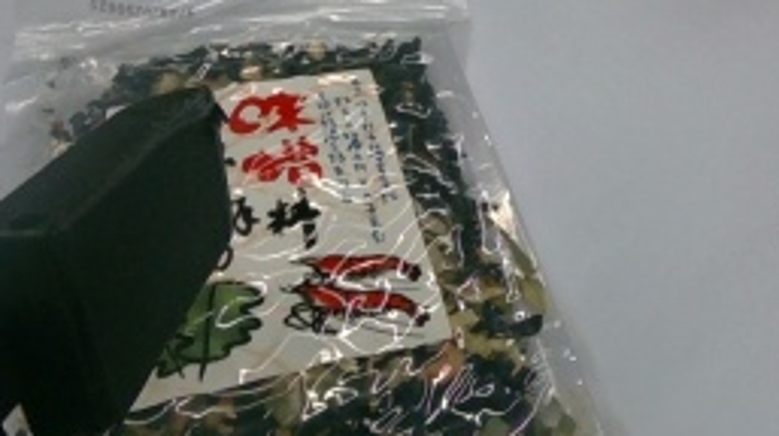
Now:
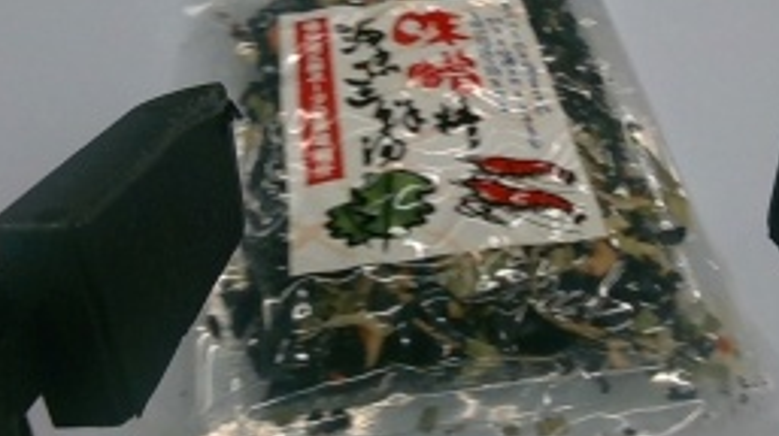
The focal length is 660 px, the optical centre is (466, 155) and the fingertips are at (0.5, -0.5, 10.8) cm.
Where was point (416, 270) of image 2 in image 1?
[235, 400]
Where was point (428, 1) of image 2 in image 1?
[273, 83]
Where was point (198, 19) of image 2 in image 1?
[20, 117]
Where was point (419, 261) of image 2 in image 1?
[239, 388]
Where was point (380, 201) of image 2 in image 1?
[200, 320]
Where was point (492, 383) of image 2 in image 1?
out of view
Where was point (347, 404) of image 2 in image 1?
out of view
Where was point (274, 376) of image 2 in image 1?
out of view
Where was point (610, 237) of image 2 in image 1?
[456, 337]
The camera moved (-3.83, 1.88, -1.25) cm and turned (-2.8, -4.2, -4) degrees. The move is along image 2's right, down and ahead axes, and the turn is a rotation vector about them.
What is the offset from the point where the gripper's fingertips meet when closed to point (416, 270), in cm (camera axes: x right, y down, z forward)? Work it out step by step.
In image 1: (235, 400)
Lens distortion: small
With the camera's turn undone = (235, 400) rotated by (2.8, 4.2, 4) degrees = (277, 344)
Shift in x = 277 - 416 = -139 px
Pixels from centre = 277 - 466 = -189 px
Depth = (focal length * move right - pixels from centre * move ahead) / shift = (660 * (-3.83) - (-189) * (-1.25)) / (-139) = (-2527.8 - 236.25) / (-139) = -2764.05 / (-139) = 19.9 cm
Right of the camera = (x - centre x) * depth / focal length = (416 - 466) * 19.9 / 660 = -1.5 cm
Down from the camera = (y - centre y) * depth / focal length = (270 - 155) * 19.9 / 660 = 3.5 cm
From the fingertips = (right, down, depth) - fingertips = (-1.5, 3.5, 19.9) - (0.5, -0.5, 10.8) = (-2.0, 4.0, 9.1) cm
Between the fingers? no
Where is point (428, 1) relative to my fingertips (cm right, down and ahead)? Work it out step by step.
In image 1: (273, 83)
Lens distortion: small
With the camera's turn undone = (273, 83) rotated by (2.8, 4.2, 4) degrees = (330, 40)
Shift in x = 330 - 428 = -98 px
Pixels from centre = 330 - 466 = -136 px
Depth = (focal length * move right - pixels from centre * move ahead) / shift = (660 * (-3.83) - (-136) * (-1.25)) / (-98) = (-2527.8 - 170) / (-98) = -2697.8 / (-98) = 27.5 cm
Right of the camera = (x - centre x) * depth / focal length = (428 - 466) * 27.5 / 660 = -1.6 cm
Down from the camera = (y - centre y) * depth / focal length = (1 - 155) * 27.5 / 660 = -6.4 cm
From the fingertips = (right, down, depth) - fingertips = (-1.6, -6.4, 27.5) - (0.5, -0.5, 10.8) = (-2.1, -5.9, 16.7) cm
Between the fingers? no
